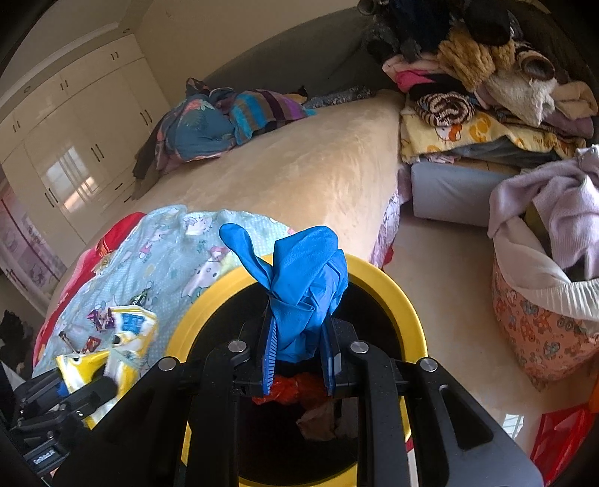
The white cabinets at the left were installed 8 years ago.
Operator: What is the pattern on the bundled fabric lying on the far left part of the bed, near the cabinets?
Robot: Part of it has multicoloured stripes, including purple and orange tones.
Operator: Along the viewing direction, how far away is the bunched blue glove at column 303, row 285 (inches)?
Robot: 4.0 inches
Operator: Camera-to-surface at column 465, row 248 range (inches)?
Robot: 27.0 inches
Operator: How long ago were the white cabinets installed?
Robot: The white cabinets were installed 8 years ago.
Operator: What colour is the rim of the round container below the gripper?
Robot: Yellow
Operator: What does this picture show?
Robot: A gripper holds a piece of bunched-up material above an open round container in a cluttered bedroom, with a bed, piles of fabric and cabinets around it.
